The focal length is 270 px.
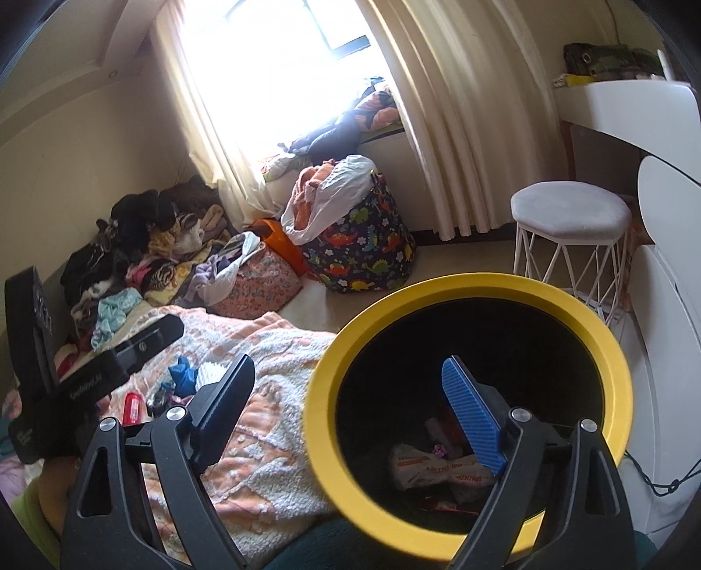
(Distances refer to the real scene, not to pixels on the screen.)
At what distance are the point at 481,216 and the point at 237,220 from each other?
1547mm

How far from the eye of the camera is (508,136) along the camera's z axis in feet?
2.719

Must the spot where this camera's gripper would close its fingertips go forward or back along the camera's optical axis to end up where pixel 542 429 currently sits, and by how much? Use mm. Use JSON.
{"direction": "back", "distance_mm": 71}

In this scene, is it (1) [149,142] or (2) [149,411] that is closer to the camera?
(2) [149,411]

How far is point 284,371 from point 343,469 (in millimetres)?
174

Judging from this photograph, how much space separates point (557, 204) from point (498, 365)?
48.7cm

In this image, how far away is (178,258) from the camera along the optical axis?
5.118 ft

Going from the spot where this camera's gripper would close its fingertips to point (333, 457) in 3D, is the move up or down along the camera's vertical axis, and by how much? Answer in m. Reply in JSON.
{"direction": "down", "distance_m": 0.077}

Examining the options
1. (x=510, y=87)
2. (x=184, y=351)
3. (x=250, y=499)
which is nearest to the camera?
(x=250, y=499)

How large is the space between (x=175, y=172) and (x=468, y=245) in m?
2.673

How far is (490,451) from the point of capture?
65 mm

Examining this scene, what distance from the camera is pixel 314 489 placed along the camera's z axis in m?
0.194

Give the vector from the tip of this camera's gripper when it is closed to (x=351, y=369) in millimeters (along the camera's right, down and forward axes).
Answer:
(2, 38, 111)

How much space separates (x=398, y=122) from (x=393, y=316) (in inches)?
46.78

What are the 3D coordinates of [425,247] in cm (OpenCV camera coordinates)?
(42.3, -22.1, 142.2)

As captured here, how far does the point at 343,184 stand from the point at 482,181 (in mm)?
601

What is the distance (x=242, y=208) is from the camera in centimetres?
166.9

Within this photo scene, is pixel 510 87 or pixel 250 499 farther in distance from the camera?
pixel 510 87

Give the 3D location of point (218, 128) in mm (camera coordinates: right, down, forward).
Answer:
(-839, -1033, 1368)

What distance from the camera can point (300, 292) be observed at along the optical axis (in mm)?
1606

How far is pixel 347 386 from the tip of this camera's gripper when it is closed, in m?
0.112

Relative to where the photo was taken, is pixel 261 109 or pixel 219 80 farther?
pixel 261 109

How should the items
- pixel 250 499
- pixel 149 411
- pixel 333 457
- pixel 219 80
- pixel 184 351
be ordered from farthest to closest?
1. pixel 219 80
2. pixel 184 351
3. pixel 149 411
4. pixel 250 499
5. pixel 333 457

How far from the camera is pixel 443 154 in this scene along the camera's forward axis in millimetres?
969

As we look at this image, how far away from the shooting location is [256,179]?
1.602 m

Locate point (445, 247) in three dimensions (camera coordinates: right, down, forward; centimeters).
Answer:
(51.1, -21.3, 134.7)

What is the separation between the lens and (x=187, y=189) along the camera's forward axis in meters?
1.649
